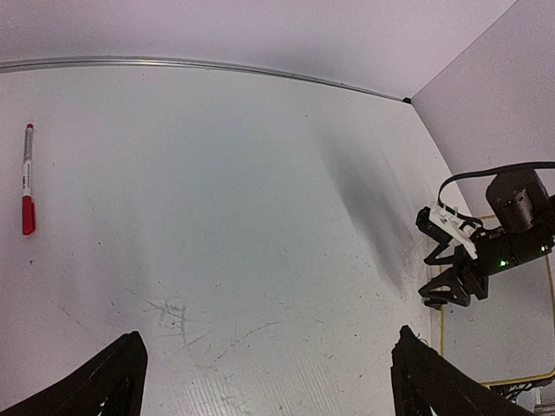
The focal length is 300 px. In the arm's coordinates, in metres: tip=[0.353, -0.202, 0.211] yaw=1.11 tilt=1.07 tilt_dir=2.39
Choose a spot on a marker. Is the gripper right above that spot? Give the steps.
Marker: pixel (29, 224)
Spot straight below the gripper: (172, 355)
Offset right in the image ≈ -0.172 m
Offset up in the image ≈ 0.099 m
Image right, in the arm's axes = (cos(yaw), sin(yaw)) = (cos(1.11), sin(1.11)) = (0.445, 0.896)
Image up, in the arm's axes = (-sin(yaw), cos(yaw)) = (-0.896, 0.445)
Move = offset right × image right + offset up × image up = -0.172 × (0.445, 0.896) + 0.099 × (-0.896, 0.445) = (-0.165, -0.110) m
Target = tip + move = (0.353, -0.202) + (-0.165, -0.110) = (0.188, -0.312) m
Length of the move = √((-0.165)² + (-0.110)²) = 0.198 m
Lined up (within 0.02 m)? 0.198 ≥ 0.02, so no
